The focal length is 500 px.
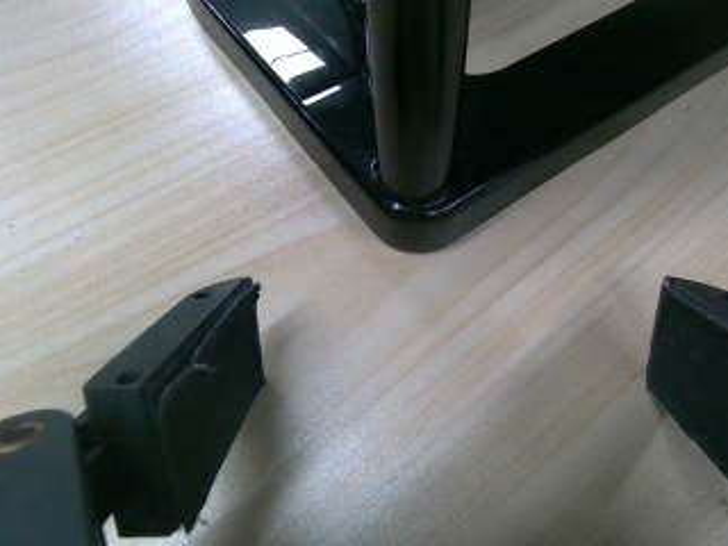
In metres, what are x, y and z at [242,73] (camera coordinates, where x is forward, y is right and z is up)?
(0.148, -0.035, 0.058)

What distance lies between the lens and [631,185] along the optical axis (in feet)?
0.40

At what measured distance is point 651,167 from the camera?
0.12 metres

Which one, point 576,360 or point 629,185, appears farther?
point 629,185

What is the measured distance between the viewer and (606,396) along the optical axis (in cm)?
9.6

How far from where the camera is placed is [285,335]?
0.11m

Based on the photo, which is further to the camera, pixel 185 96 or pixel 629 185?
pixel 185 96

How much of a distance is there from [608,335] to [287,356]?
69mm

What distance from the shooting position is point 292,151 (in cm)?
13.3

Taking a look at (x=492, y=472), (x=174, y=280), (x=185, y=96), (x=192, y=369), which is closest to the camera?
(x=192, y=369)

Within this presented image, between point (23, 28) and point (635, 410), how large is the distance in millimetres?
204

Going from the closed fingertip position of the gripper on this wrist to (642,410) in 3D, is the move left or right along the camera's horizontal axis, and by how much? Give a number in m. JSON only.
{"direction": "right", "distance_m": 0.036}

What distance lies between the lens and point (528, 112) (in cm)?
11.7

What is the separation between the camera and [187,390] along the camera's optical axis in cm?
6.8

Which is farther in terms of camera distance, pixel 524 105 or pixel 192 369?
pixel 524 105

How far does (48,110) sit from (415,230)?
0.11 metres

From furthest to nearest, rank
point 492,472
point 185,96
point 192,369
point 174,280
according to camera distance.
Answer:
point 185,96 → point 174,280 → point 492,472 → point 192,369

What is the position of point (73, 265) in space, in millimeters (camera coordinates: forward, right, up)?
(121, -67, 2)

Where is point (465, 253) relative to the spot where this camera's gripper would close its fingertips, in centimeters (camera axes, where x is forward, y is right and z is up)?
(0.2, 0.4, 1.2)

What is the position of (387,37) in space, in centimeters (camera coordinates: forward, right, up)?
(7.6, 0.4, 3.6)

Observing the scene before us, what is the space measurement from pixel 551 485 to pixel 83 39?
180mm

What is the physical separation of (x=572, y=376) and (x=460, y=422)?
0.083 feet

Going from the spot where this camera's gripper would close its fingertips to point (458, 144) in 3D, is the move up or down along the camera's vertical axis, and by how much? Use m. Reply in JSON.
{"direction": "up", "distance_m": 0.037}

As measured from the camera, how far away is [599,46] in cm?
12.7

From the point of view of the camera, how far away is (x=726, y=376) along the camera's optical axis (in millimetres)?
67

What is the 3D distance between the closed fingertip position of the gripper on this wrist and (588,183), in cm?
4.9

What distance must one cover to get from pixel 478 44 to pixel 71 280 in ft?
0.42
